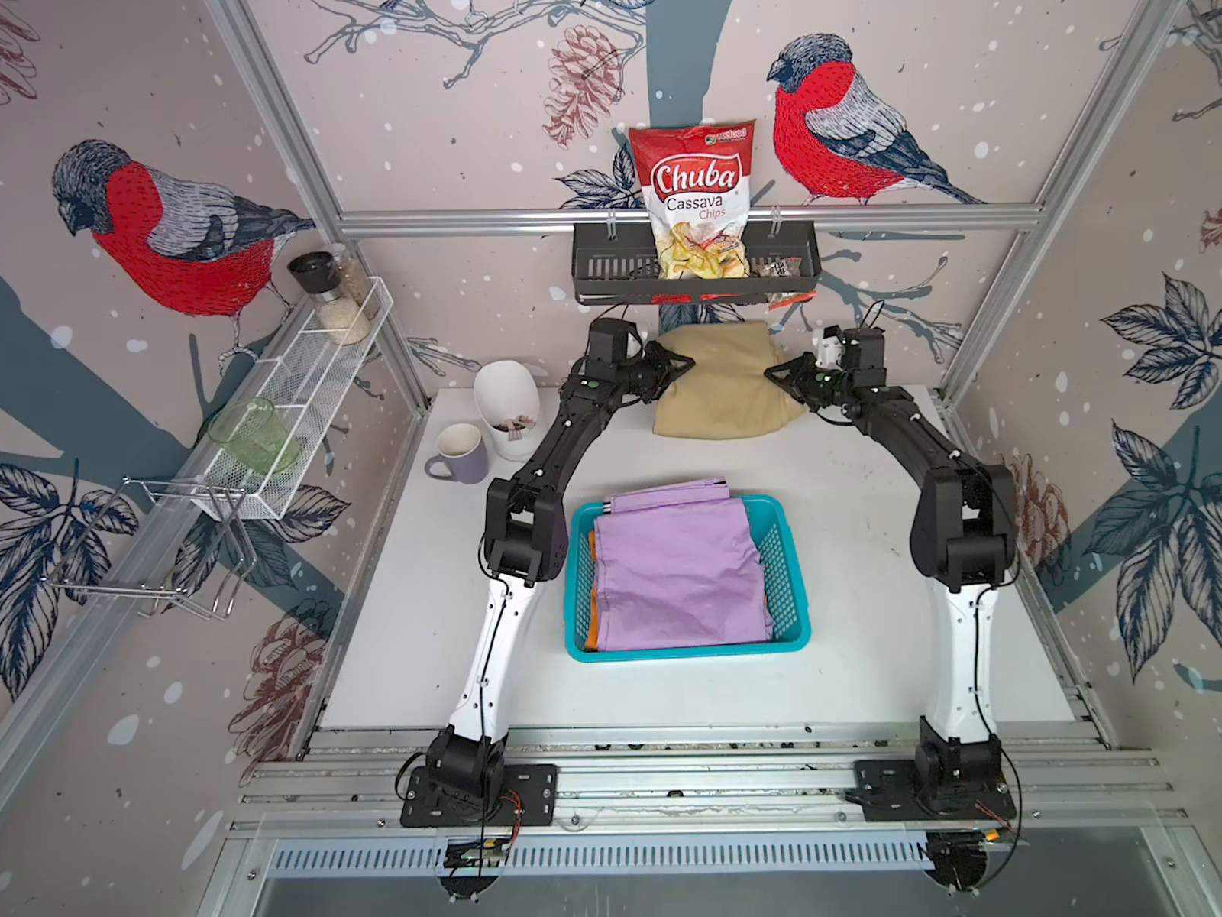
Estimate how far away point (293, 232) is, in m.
0.873
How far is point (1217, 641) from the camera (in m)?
0.687
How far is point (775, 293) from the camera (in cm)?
90.9
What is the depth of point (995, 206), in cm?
95.2
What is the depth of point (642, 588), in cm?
87.3
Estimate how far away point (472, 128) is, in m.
0.859
